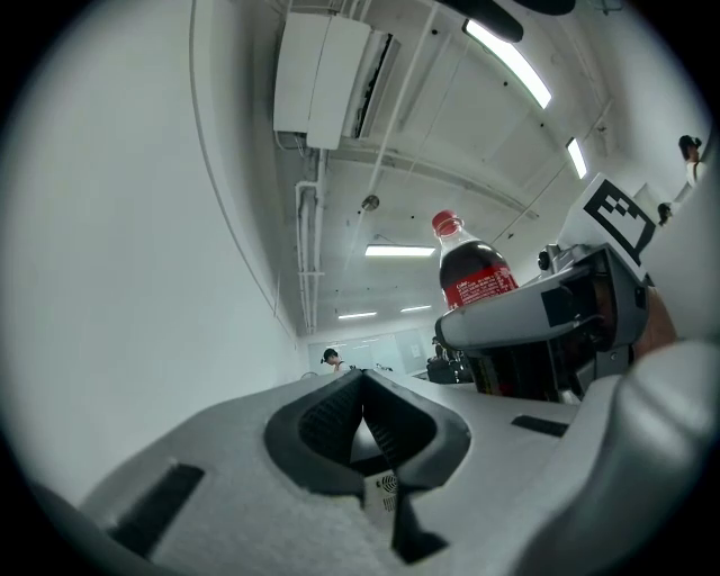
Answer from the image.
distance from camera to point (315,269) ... 2.36 meters
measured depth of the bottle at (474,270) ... 0.12 meters
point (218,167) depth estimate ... 0.57 meters
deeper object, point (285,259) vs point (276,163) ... point (285,259)
